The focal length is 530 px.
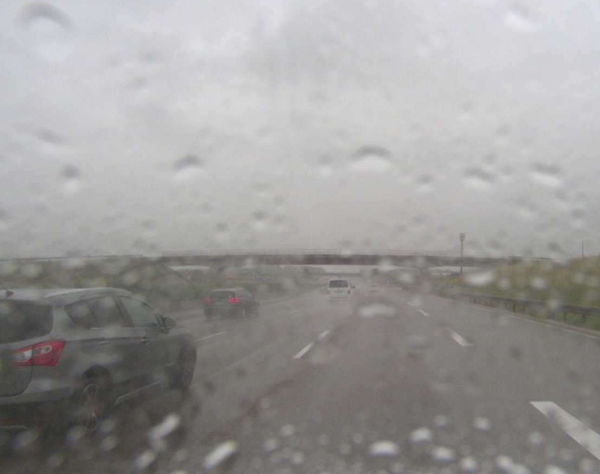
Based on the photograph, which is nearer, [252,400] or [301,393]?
[252,400]

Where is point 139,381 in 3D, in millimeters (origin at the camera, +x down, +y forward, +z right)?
(1665, 6362, -1778)

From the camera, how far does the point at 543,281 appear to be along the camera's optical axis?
116 ft

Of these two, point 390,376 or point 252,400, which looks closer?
point 252,400

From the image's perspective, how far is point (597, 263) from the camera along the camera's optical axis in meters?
31.3

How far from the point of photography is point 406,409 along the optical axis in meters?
6.09

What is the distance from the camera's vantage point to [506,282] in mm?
46241

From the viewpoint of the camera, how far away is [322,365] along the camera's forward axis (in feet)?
31.9

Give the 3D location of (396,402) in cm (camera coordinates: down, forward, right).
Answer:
(207, 643, 127)

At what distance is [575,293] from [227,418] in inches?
1102

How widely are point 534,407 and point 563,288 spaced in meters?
29.0

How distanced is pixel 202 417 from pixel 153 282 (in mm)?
20887

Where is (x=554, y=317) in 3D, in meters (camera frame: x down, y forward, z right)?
(3.37, 21.04, 11.05)

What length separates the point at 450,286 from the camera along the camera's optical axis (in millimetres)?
50257

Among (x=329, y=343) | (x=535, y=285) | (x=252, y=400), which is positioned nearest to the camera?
(x=252, y=400)

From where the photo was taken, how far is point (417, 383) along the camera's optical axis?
753 centimetres

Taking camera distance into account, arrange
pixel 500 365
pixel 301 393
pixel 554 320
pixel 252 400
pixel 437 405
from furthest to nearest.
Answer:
1. pixel 554 320
2. pixel 500 365
3. pixel 301 393
4. pixel 252 400
5. pixel 437 405

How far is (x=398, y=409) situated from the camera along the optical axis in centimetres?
610

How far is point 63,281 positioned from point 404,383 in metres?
16.1

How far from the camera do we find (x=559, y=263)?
3976cm

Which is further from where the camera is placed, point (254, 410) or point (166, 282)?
point (166, 282)

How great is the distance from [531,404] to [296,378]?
387cm

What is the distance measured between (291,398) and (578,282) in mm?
28423
